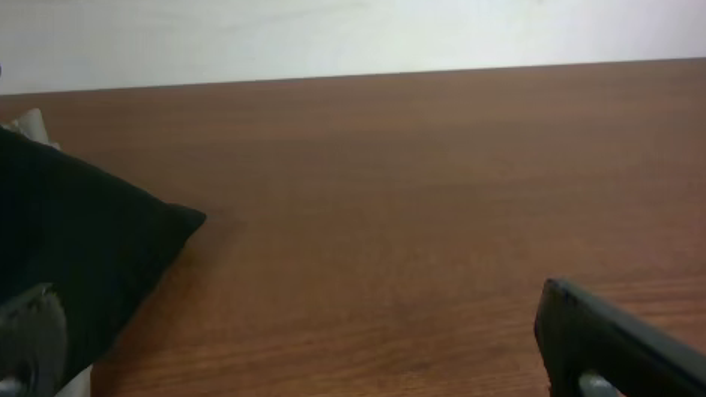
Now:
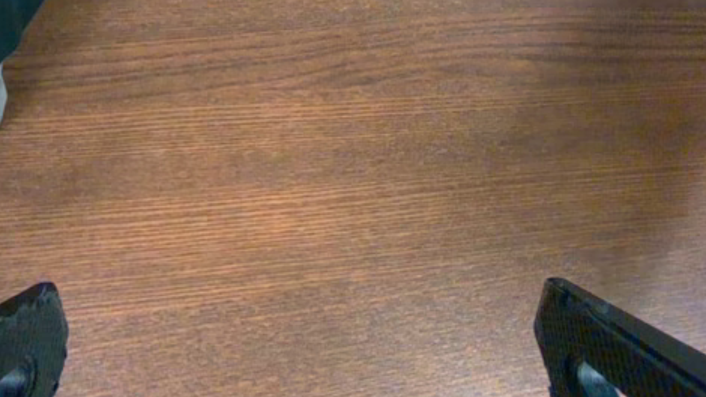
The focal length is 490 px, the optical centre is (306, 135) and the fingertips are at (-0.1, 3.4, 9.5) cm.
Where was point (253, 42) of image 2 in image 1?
[309, 339]
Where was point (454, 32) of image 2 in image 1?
[493, 315]
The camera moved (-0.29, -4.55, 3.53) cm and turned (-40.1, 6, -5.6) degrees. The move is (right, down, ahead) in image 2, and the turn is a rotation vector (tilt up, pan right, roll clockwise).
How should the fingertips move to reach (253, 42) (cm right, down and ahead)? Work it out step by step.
In image 1: (309, 339)
Lens distortion: small
Corrected for the turn = (309, 339) rotated by (40.1, -6, 5.6) degrees = (254, -22)
Shift in y = -22 − 42 = -64 px
Pixels from centre = -22 − 135 = -157 px
Depth = (focal length × move down − pixels from centre × move ahead) ÷ shift = (490 × (-4.55) − (-157) × 3.53) ÷ (-64) = (-2229.5 − (-554.21)) ÷ (-64) = -1675.29 ÷ (-64) = 26.2 cm
Right of the camera = (x − centre x) × depth ÷ focal length = (253 − 306) × 26.2 ÷ 490 = -2.8 cm
Down from the camera = (y − centre y) × depth ÷ focal length = (42 − 135) × 26.2 ÷ 490 = -5.0 cm
Offset = (right, down, depth) − fingertips = (-2.8, -5.0, 26.2) − (-0.1, 3.4, 9.5) = (-2.7, -8.4, 16.7) cm
Between the fingers? no
